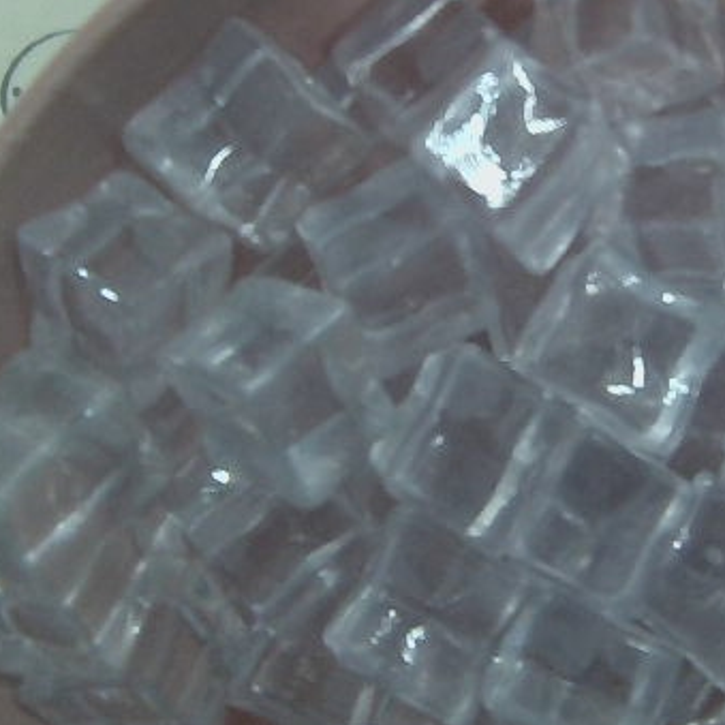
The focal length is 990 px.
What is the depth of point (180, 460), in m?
0.145
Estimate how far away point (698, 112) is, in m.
0.149
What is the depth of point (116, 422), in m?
0.139
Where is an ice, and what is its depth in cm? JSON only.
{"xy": [242, 140], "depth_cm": 14.3}
